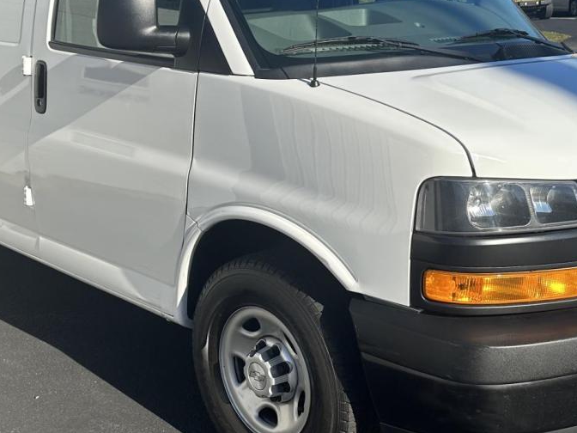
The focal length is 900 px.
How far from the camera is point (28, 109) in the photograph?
4.10 meters

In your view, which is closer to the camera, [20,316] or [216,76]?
[216,76]

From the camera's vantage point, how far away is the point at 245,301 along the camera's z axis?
10.7 feet

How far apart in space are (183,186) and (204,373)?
0.73 meters

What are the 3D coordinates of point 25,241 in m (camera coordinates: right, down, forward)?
(-1.26, 0.12, 4.39)

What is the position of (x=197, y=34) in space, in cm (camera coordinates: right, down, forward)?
(-33, -67, 330)

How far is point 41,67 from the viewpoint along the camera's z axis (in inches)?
157

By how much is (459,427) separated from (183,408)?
63.7 inches

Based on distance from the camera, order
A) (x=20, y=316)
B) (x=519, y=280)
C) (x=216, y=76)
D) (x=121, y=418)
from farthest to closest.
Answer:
(x=20, y=316) > (x=121, y=418) > (x=216, y=76) > (x=519, y=280)

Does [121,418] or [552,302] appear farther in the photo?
[121,418]

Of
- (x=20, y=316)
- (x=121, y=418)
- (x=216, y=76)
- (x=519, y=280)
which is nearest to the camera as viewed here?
(x=519, y=280)

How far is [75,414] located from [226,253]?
1.09 m

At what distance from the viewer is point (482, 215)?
2.65 m

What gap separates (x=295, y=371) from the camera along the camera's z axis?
319 cm

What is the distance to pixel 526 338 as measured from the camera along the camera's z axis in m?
2.65

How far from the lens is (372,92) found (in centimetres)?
295

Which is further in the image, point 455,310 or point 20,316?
point 20,316

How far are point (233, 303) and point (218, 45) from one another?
3.06 feet

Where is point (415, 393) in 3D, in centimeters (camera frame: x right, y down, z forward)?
(38, 53, 276)

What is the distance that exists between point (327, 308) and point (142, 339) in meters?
2.01

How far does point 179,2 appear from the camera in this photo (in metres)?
3.41

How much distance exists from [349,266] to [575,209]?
28.1 inches

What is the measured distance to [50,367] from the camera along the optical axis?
446 centimetres
